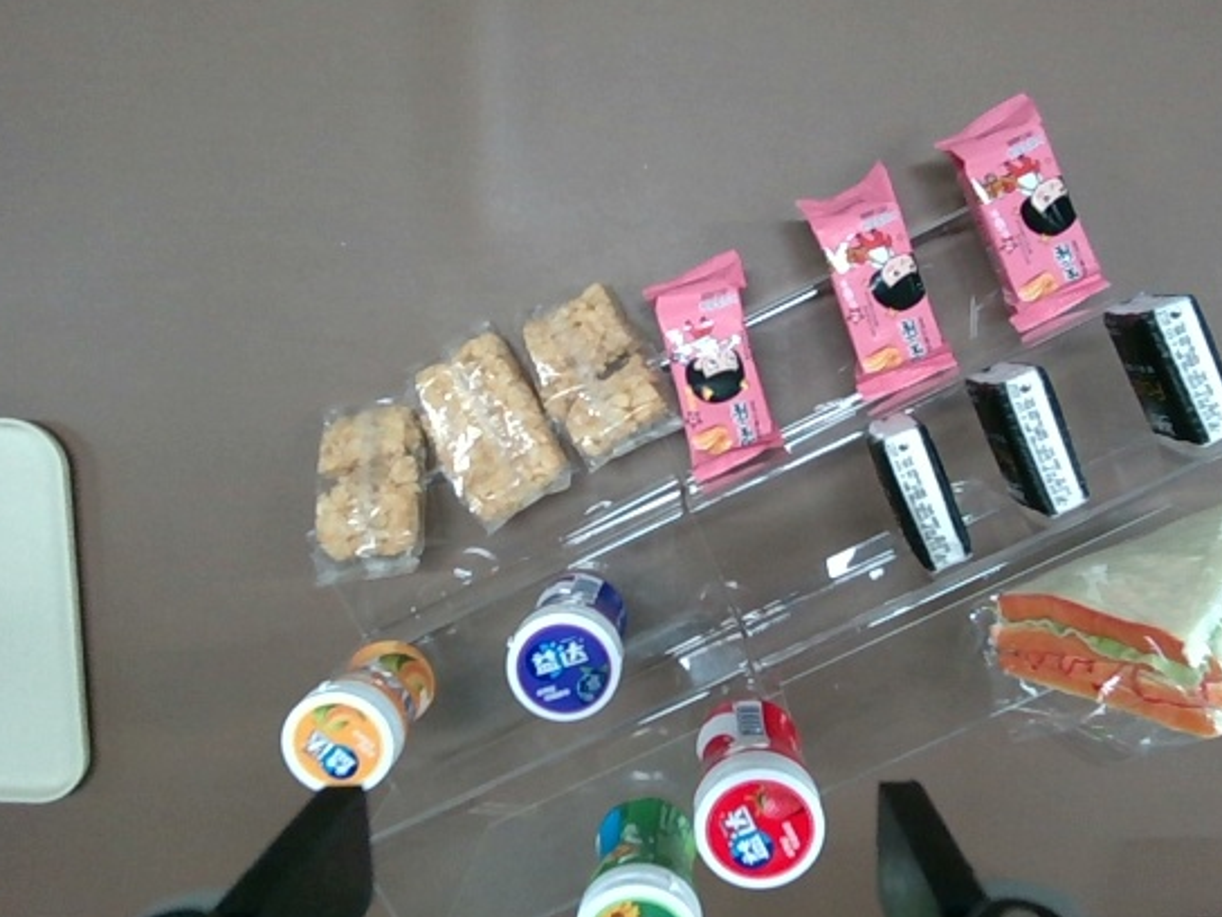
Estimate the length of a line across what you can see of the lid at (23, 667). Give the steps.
True size: about 26.7 cm
Opposite edges: (23, 423), (23, 801)
Size in the image = 801 - 423 = 378 px
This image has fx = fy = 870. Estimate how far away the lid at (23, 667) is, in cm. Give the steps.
Depth = focal length * true size / size in the image = 870 * 26.7 / 378 = 61.5 cm
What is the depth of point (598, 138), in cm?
54.4
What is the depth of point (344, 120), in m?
0.543
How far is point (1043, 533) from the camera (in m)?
0.438
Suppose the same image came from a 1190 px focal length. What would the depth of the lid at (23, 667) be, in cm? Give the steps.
Depth = focal length * true size / size in the image = 1190 * 26.7 / 378 = 84.1 cm
